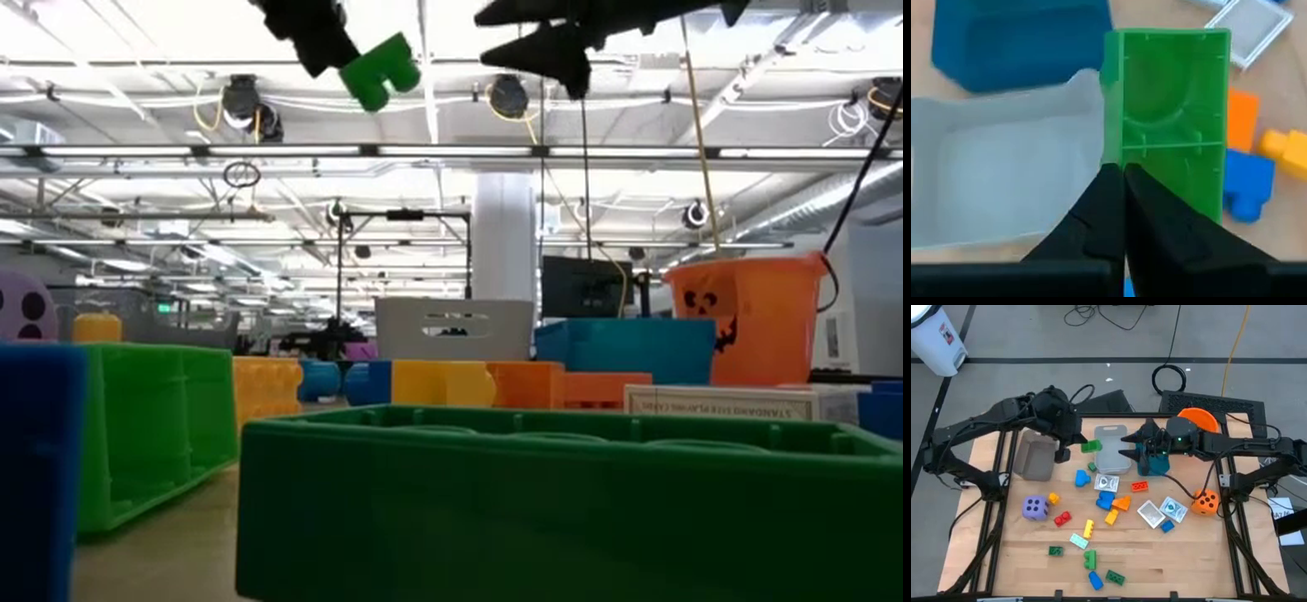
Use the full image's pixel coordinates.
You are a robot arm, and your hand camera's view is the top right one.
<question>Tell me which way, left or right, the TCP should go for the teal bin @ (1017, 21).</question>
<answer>Left</answer>
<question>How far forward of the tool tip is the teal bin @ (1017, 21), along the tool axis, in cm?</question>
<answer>39.1 centimetres</answer>
